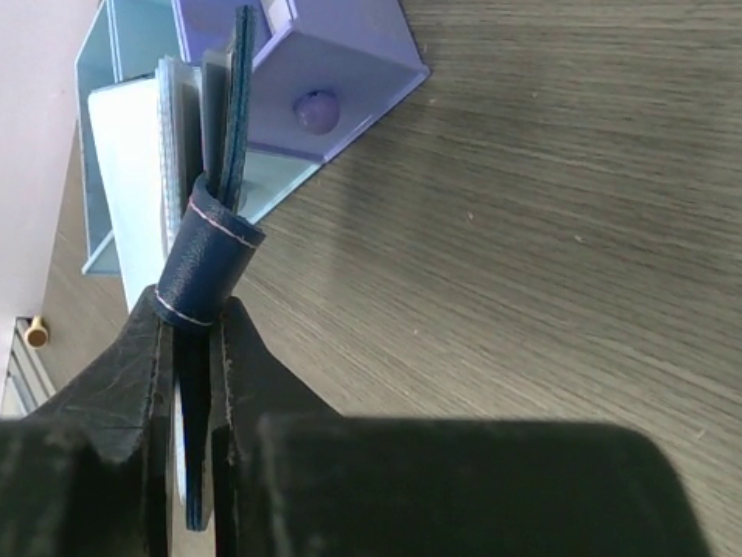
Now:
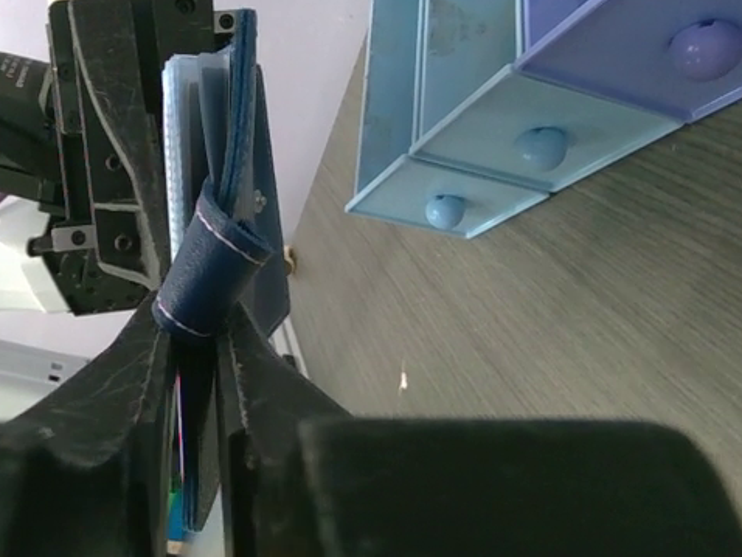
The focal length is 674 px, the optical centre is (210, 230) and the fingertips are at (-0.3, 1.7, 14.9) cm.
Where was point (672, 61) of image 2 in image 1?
[300, 121]
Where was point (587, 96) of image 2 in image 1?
[254, 153]
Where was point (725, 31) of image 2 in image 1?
[326, 98]
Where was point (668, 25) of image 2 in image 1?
[290, 96]
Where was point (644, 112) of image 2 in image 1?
[294, 159]
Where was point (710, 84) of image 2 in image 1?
[327, 135]
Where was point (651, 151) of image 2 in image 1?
[305, 187]
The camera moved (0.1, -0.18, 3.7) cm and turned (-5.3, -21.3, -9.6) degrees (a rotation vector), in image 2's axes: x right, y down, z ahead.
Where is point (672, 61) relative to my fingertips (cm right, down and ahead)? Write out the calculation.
In image 1: (300, 121)
Lens distortion: too large to triangulate
Depth ≈ 21.6 cm
Right of the camera ≈ 15.0 cm
Down from the camera ≈ -5.5 cm
From the fingertips = (right, down, depth) − fingertips = (15.0, -5.5, 21.6) − (-0.3, 1.7, 14.9) = (15.3, -7.2, 6.7) cm
Between the fingers? no
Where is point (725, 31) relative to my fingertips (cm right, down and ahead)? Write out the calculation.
In image 1: (326, 98)
Lens distortion: too large to triangulate
Depth ≈ 20.2 cm
Right of the camera ≈ 15.7 cm
Down from the camera ≈ -6.0 cm
From the fingertips = (right, down, depth) − fingertips = (15.7, -6.0, 20.2) − (-0.3, 1.7, 14.9) = (16.0, -7.7, 5.3) cm
Between the fingers? no
